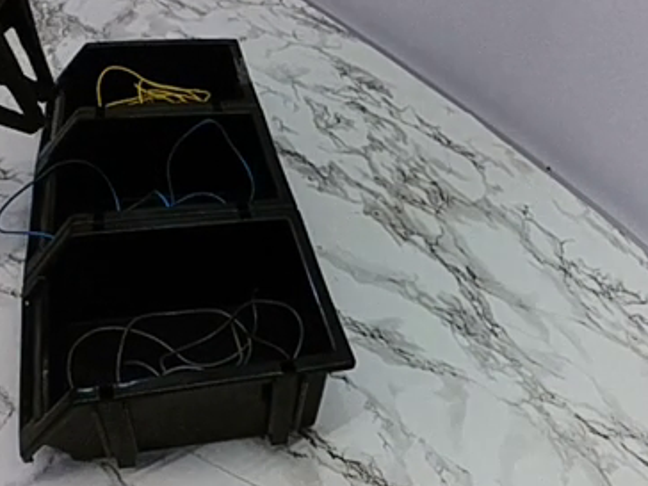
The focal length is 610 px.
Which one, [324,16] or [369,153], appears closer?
[369,153]

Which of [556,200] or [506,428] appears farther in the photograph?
[556,200]

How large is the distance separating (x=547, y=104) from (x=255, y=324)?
0.410m

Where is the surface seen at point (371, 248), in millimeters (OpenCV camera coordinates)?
(37, 4, 486)

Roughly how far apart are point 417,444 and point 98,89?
1.235 feet

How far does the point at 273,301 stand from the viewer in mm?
373

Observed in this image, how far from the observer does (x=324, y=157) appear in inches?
22.30

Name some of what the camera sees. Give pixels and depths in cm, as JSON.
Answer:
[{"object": "table", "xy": [550, 355], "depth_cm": 43.0}]

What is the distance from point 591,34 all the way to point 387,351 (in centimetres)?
38.2

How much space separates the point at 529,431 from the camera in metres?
0.379

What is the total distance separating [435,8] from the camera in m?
0.694

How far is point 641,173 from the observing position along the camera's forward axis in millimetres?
551

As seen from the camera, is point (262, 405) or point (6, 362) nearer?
point (262, 405)

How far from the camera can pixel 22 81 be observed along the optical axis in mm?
329

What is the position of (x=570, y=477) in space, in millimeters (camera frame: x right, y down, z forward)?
(156, 153, 354)

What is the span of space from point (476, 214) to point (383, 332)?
17.5 centimetres

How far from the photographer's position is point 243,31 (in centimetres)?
74.3

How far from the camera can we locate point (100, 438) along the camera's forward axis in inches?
11.32
